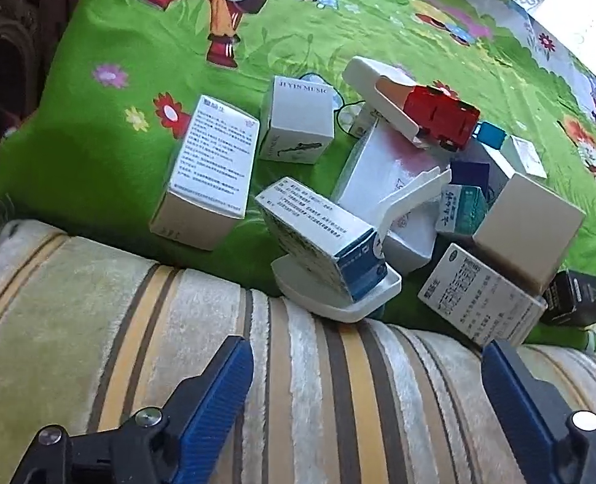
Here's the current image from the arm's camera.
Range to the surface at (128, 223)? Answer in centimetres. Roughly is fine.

20

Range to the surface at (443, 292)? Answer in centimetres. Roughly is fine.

21

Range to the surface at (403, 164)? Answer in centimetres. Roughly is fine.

24

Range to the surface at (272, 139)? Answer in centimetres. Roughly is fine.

22

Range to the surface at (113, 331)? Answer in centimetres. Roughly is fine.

13

